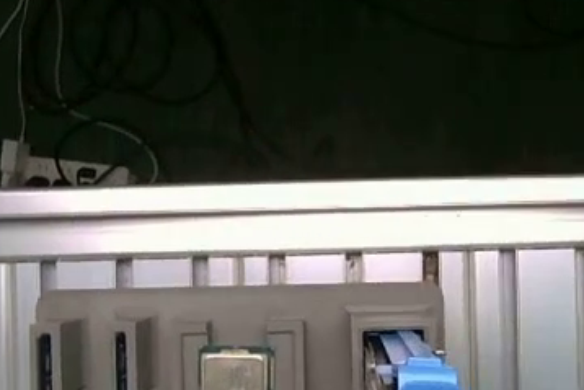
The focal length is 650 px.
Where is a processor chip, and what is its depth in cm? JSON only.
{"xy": [235, 374], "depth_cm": 31.4}
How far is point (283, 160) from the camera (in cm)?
116.2
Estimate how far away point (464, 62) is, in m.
1.162
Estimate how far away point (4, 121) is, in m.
1.171
